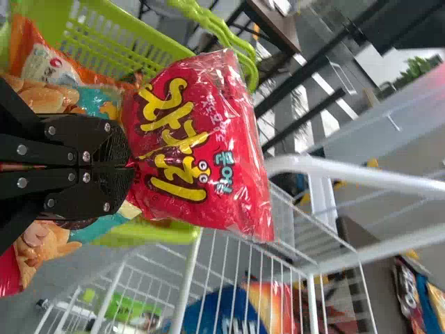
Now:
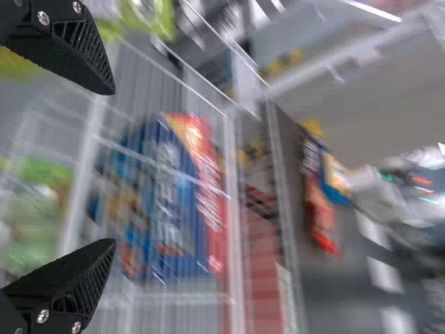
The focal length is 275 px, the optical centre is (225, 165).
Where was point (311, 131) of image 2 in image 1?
[406, 252]
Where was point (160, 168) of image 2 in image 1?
out of view
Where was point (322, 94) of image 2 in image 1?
[412, 209]
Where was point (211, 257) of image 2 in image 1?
out of view
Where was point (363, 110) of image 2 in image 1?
out of view
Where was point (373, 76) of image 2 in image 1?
out of view
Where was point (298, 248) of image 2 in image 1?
out of view
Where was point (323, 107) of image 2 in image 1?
[415, 223]
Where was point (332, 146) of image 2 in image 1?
[435, 269]
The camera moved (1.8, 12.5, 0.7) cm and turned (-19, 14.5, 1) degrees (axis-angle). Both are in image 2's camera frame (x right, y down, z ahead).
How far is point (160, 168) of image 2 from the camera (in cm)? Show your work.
Match in image 1: out of view, so can't triangulate
Depth: about 43.6 cm
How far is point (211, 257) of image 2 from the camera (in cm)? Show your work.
Match in image 1: out of view, so can't triangulate
Depth: about 42.5 cm
